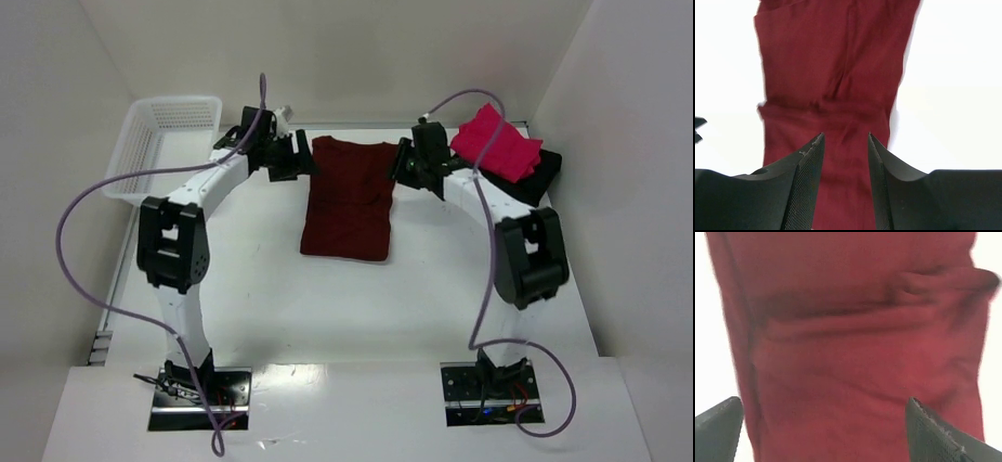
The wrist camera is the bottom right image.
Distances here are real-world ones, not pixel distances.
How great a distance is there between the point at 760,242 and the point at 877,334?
0.117 meters

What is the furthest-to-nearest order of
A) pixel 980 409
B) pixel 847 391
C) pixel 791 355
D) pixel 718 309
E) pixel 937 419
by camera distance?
pixel 980 409, pixel 847 391, pixel 791 355, pixel 718 309, pixel 937 419

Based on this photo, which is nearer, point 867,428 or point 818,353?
point 818,353

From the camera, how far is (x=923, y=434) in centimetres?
12.1

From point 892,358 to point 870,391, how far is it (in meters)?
0.034

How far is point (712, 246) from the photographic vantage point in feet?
0.712

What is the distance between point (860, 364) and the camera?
0.948 ft

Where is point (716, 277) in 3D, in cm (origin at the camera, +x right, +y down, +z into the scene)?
(-8.2, -4.3, 22.1)

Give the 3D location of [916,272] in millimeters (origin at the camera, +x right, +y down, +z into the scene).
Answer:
(56, -61, 302)

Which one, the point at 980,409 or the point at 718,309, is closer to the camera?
the point at 718,309

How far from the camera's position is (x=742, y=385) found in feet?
0.787

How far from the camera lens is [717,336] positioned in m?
0.227

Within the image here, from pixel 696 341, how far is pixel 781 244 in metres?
0.083

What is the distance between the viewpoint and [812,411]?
0.272 metres

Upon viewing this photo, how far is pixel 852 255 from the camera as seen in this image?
265 mm

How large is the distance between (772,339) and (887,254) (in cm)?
11.2

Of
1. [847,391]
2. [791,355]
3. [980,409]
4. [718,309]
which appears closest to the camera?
[718,309]

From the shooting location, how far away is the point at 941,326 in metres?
0.326

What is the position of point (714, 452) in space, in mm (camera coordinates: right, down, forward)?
(-44, 35, 116)

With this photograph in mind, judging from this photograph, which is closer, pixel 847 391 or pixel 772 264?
pixel 772 264

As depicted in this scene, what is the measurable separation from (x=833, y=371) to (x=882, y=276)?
8.3cm

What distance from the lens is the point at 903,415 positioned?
32.6 centimetres

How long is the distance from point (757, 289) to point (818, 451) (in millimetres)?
135
